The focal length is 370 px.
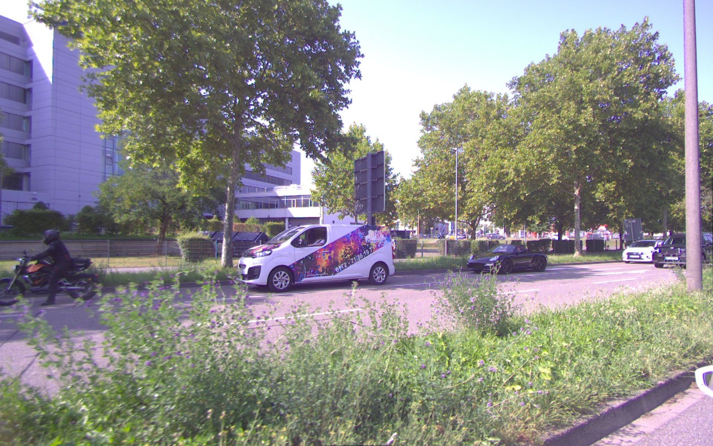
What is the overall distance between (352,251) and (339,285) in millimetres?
1156

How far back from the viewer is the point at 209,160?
1728 cm

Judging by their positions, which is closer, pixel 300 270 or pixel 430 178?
pixel 300 270

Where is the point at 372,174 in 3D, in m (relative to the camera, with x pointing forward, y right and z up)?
(16.85, 0.60, 2.28)

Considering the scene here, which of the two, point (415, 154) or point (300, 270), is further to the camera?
point (415, 154)

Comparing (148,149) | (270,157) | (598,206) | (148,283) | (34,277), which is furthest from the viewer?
(598,206)

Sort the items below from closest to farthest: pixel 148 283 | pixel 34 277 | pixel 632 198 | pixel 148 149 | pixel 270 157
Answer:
pixel 34 277 < pixel 148 283 < pixel 148 149 < pixel 270 157 < pixel 632 198

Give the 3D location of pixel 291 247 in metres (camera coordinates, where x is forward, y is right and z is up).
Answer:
(10.25, -1.89, -0.59)

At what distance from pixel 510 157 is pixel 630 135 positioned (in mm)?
8288

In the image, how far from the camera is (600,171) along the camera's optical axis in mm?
28198

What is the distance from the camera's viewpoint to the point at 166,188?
80.1ft

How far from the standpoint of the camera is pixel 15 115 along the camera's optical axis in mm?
48710

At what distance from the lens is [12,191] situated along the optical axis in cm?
4363

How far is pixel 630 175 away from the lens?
93.4 feet

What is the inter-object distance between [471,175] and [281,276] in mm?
27190

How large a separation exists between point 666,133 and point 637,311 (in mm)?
25156

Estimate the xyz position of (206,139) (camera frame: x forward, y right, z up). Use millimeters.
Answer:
(15569, -6490, 3511)

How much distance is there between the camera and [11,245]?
2280 centimetres

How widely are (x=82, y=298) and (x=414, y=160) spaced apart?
29.4 meters

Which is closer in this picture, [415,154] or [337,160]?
[415,154]

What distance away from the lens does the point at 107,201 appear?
27321 millimetres

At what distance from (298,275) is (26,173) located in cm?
5983

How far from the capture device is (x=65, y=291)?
338 inches
